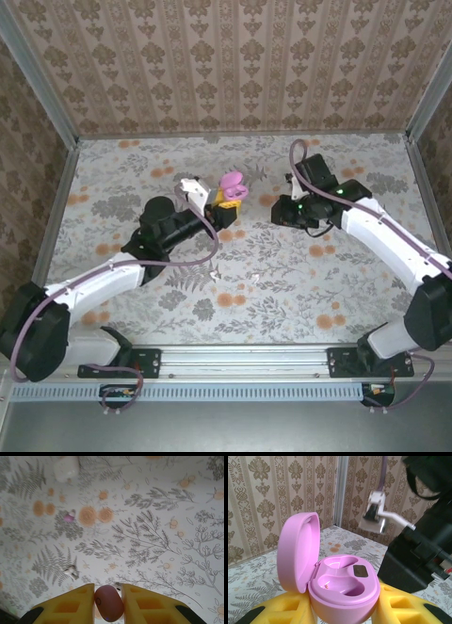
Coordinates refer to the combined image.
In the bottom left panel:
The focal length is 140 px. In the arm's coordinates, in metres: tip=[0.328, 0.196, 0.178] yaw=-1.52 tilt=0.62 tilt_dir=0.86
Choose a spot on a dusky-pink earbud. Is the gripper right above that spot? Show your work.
Dusky-pink earbud: at (109, 606)
Spot straight below the gripper: (108, 590)
Error right in the picture ≈ 0.004 m
Error up in the picture ≈ -0.007 m
Picture right, in the arm's axes = (cos(yaw), sin(yaw)) = (cos(-1.52), sin(-1.52)) = (0.051, -0.999)
Picture up, in the arm's axes = (-sin(yaw), cos(yaw)) = (0.999, 0.051)
Move = error right * picture right + error up * picture up = 0.004 * (0.051, -0.999) + (-0.007) * (0.999, 0.051) = (-0.007, -0.004) m
Target = tip + move = (0.328, 0.196) + (-0.007, -0.004) = (0.321, 0.192) m
Distance to move = sqrt((-0.007)^2 + (-0.004)^2) = 0.008 m
Lined up (within 0.02 m)? 0.008 < 0.02, so yes
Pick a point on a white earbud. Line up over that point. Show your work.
White earbud: at (71, 572)
Spot straight below the gripper: (108, 590)
Error right in the picture ≈ -0.168 m
Error up in the picture ≈ -0.048 m, after correcting for the viewing angle (in raw pixels, the point is above the landing spot)
Picture right, in the arm's axes = (cos(yaw), sin(yaw)) = (cos(-1.52), sin(-1.52)) = (0.051, -0.999)
Picture up, in the arm's axes = (-sin(yaw), cos(yaw)) = (0.999, 0.051)
Move = error right * picture right + error up * picture up = -0.168 * (0.051, -0.999) + (-0.048) * (0.999, 0.051) = (-0.057, 0.165) m
Target = tip + move = (0.328, 0.196) + (-0.057, 0.165) = (0.271, 0.361) m
Distance to move = sqrt((-0.057)^2 + 0.165^2) = 0.175 m
Lined up before moving (within 0.02 m)? 0.175 >= 0.02, so no
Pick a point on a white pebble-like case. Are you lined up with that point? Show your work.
White pebble-like case: at (66, 468)
Spot straight below the gripper: (108, 590)
Error right in the picture ≈ -0.160 m
Error up in the picture ≈ 0.163 m
Picture right, in the arm's axes = (cos(yaw), sin(yaw)) = (cos(-1.52), sin(-1.52)) = (0.051, -0.999)
Picture up, in the arm's axes = (-sin(yaw), cos(yaw)) = (0.999, 0.051)
Move = error right * picture right + error up * picture up = -0.160 * (0.051, -0.999) + 0.163 * (0.999, 0.051) = (0.155, 0.168) m
Target = tip + move = (0.328, 0.196) + (0.155, 0.168) = (0.483, 0.364) m
Distance to move = sqrt(0.155^2 + 0.168^2) = 0.229 m
Lined up (within 0.02 m)? 0.229 >= 0.02, so no
